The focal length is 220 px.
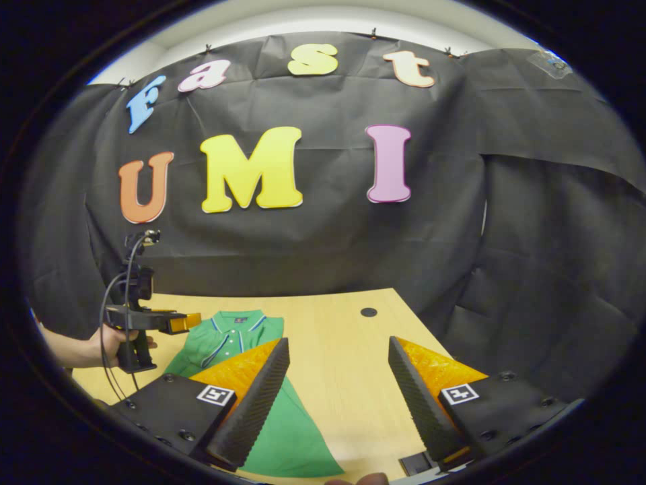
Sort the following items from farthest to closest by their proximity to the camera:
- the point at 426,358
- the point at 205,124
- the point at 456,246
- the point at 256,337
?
the point at 456,246
the point at 205,124
the point at 256,337
the point at 426,358

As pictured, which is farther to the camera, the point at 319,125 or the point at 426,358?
the point at 319,125

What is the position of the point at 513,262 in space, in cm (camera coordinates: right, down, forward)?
(71.0, 7.9, 57.1)

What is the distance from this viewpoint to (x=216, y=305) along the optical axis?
679 mm

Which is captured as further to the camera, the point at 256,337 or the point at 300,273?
the point at 300,273

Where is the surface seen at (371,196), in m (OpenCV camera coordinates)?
(0.158, -0.175, 0.692)

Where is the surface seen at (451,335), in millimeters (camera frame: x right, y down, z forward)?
(622, 515, 825)

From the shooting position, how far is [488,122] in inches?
22.04

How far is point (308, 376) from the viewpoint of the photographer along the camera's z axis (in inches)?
14.99

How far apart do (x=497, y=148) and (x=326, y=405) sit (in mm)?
1066

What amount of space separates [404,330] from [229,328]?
1.662 ft

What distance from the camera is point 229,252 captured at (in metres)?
0.71

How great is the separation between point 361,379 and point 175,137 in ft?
3.43

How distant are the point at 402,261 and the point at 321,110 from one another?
69.0 cm

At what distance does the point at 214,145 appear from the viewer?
0.62 metres

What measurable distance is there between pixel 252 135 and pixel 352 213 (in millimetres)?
470

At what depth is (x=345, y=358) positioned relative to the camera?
43.9 centimetres

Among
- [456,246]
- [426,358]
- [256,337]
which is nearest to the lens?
[426,358]

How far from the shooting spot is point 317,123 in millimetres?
637

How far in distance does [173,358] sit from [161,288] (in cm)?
45.7

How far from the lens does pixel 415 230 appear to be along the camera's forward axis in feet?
2.41

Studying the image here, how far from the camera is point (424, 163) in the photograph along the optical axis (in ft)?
2.20
